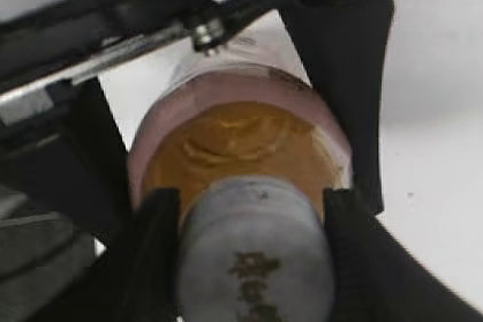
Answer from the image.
- How far must the fingertips go to be at the grey-white cap located at (256, 268)? Answer in inches. Number only.
= 0.8
